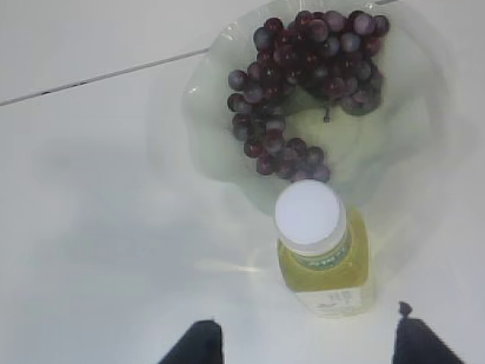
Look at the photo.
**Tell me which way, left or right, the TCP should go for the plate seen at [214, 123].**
left

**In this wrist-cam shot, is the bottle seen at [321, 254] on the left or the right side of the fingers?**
right

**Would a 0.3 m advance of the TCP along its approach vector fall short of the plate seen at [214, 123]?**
yes

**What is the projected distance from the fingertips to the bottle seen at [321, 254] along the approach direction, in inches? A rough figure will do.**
8

